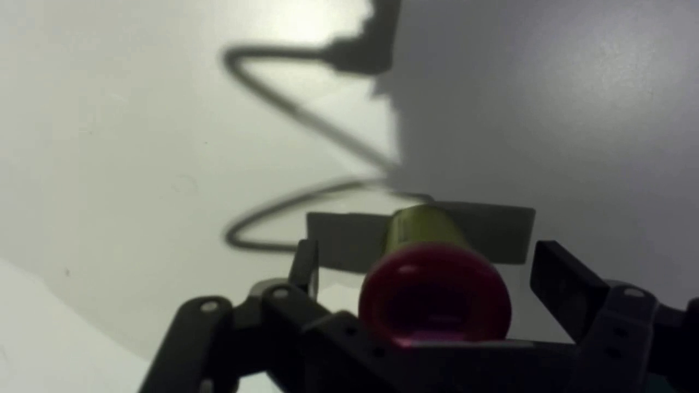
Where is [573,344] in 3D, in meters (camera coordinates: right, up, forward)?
(0.110, -0.072, 0.200)

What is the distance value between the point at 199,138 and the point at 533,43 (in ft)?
0.468

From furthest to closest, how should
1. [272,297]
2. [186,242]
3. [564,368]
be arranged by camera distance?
[186,242] → [272,297] → [564,368]

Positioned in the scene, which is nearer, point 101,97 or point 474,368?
point 474,368

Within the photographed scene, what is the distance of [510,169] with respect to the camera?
0.170 meters

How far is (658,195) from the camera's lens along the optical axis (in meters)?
0.168

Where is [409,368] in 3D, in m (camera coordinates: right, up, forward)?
(0.011, -0.033, 0.077)

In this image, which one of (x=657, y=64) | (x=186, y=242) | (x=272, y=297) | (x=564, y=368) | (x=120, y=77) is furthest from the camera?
(x=186, y=242)

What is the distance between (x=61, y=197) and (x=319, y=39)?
5.89 inches

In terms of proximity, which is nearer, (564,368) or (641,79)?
(564,368)

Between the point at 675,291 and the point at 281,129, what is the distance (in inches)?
7.61

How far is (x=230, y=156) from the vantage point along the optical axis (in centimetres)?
18.0

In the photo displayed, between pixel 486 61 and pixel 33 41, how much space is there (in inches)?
7.48

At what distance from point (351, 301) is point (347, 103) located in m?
0.098

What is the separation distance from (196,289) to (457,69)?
6.52 inches

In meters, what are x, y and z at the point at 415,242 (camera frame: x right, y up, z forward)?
(0.022, -0.015, 0.140)

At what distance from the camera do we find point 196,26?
16.2cm

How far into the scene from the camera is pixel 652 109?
155 millimetres

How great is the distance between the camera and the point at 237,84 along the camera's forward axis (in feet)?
0.554

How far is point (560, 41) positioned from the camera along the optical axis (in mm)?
150

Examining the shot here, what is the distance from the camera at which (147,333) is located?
0.735ft

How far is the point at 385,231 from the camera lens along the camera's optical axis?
18.5 centimetres

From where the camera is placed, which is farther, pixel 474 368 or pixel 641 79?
pixel 641 79
